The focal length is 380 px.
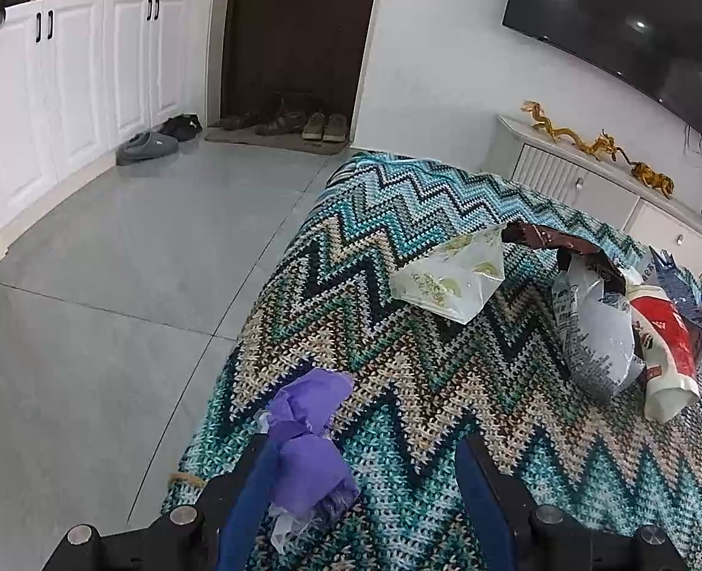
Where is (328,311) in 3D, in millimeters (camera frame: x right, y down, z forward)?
(-12, 14, 210)

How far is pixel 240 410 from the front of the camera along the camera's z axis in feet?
0.507

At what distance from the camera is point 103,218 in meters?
1.173

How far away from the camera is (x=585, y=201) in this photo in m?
1.271

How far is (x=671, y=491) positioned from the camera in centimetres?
13.8

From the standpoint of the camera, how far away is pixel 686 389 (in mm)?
162

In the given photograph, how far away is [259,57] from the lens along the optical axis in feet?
6.396

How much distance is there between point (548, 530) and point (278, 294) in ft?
0.605

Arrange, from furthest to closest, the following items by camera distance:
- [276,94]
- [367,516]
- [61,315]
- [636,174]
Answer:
[276,94]
[636,174]
[61,315]
[367,516]

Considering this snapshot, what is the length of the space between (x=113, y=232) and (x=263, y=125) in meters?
1.128

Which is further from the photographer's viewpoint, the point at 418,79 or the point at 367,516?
the point at 418,79

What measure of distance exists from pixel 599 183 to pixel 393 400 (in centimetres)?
149.2

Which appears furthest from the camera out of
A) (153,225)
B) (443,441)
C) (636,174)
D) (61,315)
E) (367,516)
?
(636,174)

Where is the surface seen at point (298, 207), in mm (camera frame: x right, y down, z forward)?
(-186, -283, 1320)

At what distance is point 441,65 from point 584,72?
24.27 inches

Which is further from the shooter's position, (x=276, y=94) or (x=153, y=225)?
(x=276, y=94)

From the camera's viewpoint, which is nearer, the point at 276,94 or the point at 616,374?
the point at 616,374

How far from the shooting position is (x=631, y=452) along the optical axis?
0.160 metres

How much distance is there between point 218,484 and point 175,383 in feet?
2.291

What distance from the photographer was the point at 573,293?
0.696 feet

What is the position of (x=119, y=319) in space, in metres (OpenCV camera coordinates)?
(-0.571, 0.063, 0.796)

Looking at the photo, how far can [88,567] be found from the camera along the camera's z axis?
0.148ft

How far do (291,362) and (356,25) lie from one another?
7.142ft
